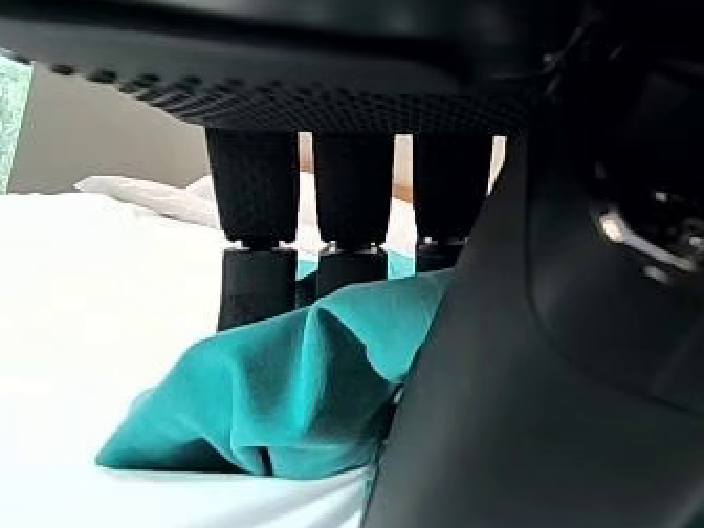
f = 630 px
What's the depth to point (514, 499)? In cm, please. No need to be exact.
7 centimeters
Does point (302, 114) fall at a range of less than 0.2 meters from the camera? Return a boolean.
true
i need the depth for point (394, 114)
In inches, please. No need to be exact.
3 inches
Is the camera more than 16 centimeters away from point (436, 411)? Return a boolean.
false
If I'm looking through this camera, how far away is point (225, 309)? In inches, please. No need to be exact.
6 inches
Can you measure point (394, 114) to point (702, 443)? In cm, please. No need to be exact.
5 centimeters
